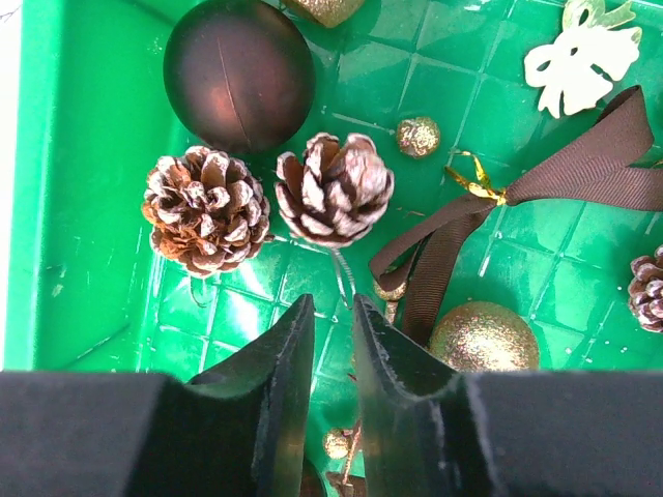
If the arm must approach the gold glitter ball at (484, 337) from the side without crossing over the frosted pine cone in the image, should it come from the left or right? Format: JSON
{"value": "right"}

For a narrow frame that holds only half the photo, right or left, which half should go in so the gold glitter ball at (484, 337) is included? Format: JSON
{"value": "right"}

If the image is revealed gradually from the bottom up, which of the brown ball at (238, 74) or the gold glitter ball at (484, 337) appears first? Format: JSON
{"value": "the gold glitter ball"}

